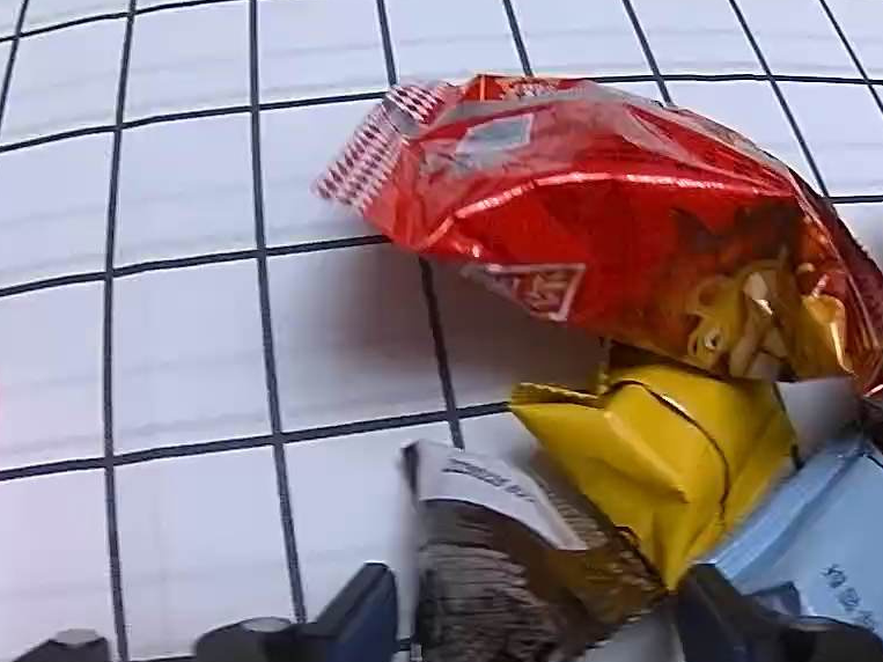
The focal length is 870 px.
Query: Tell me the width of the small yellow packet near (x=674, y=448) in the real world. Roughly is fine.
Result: 4 centimetres
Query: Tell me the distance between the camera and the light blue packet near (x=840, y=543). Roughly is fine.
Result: 16 centimetres
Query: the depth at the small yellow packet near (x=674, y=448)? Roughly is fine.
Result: 16 centimetres
